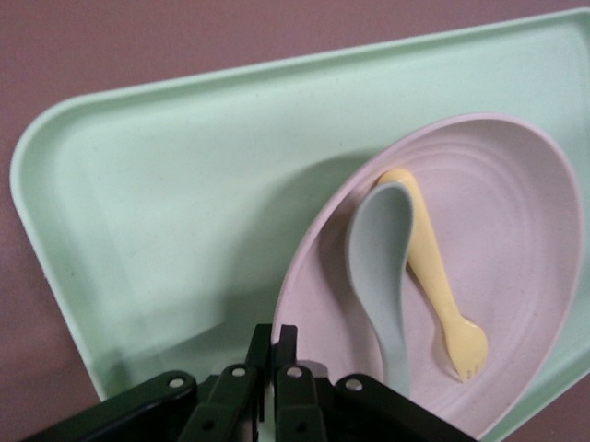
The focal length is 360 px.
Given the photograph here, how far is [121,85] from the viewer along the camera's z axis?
0.149m

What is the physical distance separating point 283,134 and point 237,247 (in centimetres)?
6.0

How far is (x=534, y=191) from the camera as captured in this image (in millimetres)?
188

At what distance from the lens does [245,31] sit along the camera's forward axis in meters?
0.168

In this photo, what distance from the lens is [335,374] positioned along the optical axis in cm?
17.9

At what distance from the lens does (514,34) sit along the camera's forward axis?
0.780 ft

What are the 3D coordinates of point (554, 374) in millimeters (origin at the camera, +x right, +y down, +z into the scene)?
(196, 114, 271)

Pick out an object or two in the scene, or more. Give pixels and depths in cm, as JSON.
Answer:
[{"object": "spoon", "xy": [382, 268], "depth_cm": 16.3}, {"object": "tray", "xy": [184, 184], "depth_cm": 16.0}, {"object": "fork", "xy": [430, 275], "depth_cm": 18.6}, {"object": "plate", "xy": [516, 211], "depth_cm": 19.5}]

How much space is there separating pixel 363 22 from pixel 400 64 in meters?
0.031

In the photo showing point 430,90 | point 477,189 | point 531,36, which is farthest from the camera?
point 531,36

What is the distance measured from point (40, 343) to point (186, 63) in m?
0.133

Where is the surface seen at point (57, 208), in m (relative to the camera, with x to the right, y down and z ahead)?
(-0.096, -0.007, 0.141)

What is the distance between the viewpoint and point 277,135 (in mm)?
176

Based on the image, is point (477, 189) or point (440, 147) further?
point (477, 189)

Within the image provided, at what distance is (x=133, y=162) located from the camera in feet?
0.495

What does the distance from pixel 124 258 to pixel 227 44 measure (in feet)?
0.351

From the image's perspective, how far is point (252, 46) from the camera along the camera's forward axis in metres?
0.170

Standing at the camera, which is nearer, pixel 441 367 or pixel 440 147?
pixel 440 147
